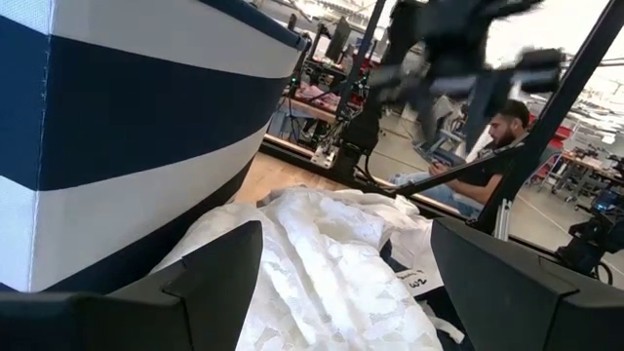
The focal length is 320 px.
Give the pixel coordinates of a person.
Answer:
(505, 131)

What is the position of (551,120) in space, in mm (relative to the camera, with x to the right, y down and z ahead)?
(479, -116, 631)

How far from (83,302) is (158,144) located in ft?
0.51

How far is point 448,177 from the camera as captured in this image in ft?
2.67

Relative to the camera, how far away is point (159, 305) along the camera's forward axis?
0.05 m

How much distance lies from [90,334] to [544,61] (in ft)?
1.20

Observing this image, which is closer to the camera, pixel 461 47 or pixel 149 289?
pixel 149 289

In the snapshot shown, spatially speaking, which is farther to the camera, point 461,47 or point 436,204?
point 436,204

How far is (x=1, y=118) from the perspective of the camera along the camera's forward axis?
0.377 ft

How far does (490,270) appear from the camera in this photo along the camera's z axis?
7.3 cm

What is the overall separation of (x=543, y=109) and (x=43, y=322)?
0.80 meters

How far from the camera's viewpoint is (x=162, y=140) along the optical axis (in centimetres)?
17.9

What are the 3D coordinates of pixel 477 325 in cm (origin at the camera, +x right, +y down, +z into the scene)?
(4.2, 3.8, 8.0)

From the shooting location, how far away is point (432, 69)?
0.33 meters

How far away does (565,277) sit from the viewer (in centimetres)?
6.3

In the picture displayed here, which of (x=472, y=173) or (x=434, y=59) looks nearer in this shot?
(x=434, y=59)

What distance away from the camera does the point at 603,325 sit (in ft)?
0.15

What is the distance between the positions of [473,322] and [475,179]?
0.83 meters
